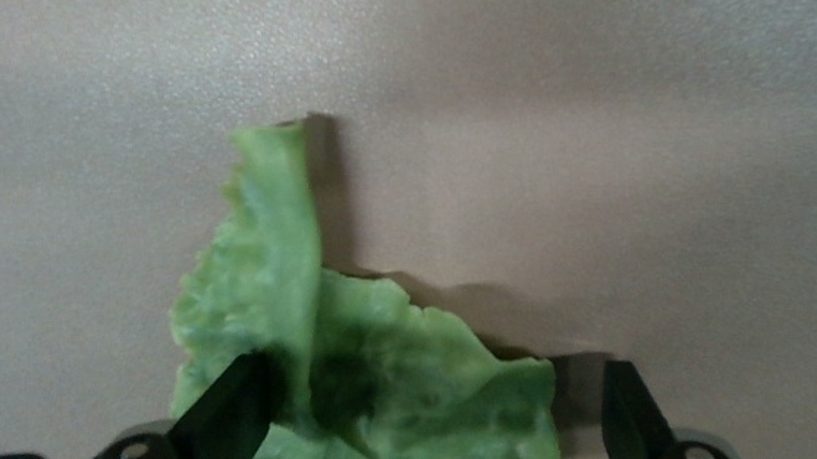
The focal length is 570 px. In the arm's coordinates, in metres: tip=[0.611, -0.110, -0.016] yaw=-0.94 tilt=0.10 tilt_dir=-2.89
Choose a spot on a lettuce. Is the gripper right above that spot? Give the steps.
Lettuce: pixel (365, 377)
Spot straight below the gripper: (436, 386)
Gap right in the image ≈ -0.016 m
Gap up in the image ≈ 0.014 m
Image right, in the arm's axes = (cos(yaw), sin(yaw)) = (cos(-0.94), sin(-0.94)) = (0.590, -0.808)
Image up, in the arm's axes = (-sin(yaw), cos(yaw)) = (0.808, 0.590)
Move = gap right × image right + gap up × image up = -0.016 × (0.590, -0.808) + 0.014 × (0.808, 0.590) = (0.002, 0.021) m
Target = tip + move = (0.611, -0.110) + (0.002, 0.021) = (0.613, -0.089) m
Length of the move = √(0.002² + 0.021²) = 0.021 m
Lined up (within 0.02 m)? 0.021 ≥ 0.02, so no
